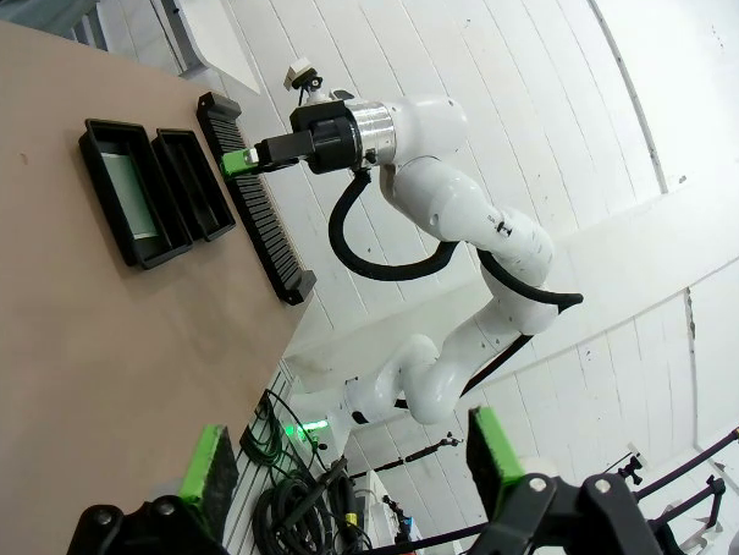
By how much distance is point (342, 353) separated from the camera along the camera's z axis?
219.0 cm

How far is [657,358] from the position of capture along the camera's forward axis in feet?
7.05

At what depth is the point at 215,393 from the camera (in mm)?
532

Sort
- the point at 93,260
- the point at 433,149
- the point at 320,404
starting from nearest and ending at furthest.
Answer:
the point at 93,260 < the point at 433,149 < the point at 320,404

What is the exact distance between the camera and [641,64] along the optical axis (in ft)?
5.85

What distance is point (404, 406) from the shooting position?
1.07m

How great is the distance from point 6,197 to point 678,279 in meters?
2.61

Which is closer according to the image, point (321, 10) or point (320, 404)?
point (320, 404)

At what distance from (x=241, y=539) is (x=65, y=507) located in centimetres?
50.0

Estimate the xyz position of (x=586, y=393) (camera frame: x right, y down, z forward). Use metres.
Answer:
(1.233, 0.646, 2.235)

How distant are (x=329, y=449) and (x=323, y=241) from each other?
1.23 m

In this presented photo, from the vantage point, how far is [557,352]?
6.993ft

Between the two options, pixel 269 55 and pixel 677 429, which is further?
pixel 677 429

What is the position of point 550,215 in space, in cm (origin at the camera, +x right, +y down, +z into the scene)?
(88.5, -30.5, 203.0)

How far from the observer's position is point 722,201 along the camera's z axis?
1870 millimetres

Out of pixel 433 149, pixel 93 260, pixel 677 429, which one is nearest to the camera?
pixel 93 260

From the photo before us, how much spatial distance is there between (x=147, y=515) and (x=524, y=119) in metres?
2.16

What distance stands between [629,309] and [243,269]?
2.04 metres

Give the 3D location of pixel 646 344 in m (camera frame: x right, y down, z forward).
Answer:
(1.563, 0.365, 2.130)

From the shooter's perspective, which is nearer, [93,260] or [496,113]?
[93,260]

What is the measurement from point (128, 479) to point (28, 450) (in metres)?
0.11

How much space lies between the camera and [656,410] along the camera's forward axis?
223.5 centimetres

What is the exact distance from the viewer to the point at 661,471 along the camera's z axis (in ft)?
7.51
